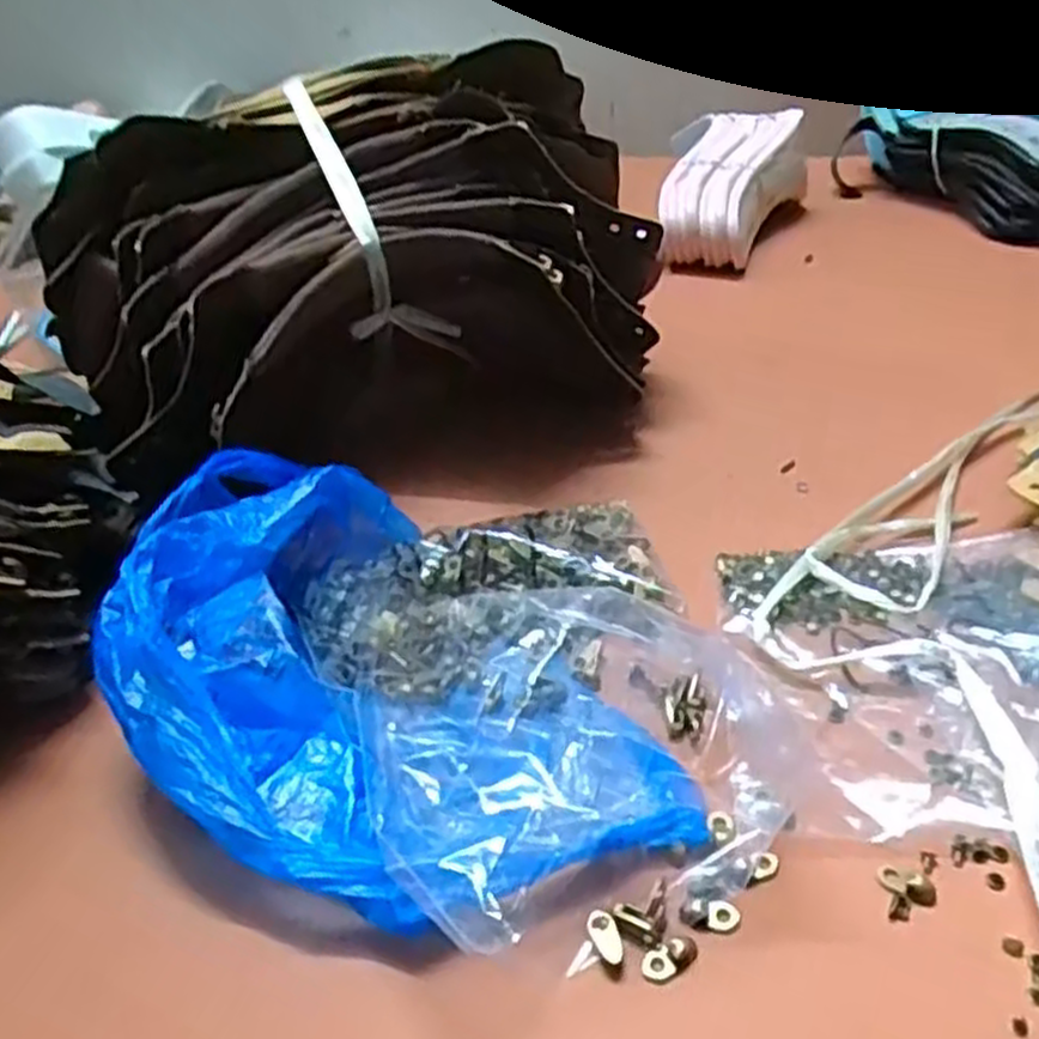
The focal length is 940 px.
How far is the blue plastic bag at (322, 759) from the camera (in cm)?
36.0
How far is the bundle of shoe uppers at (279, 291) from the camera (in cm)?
50.4
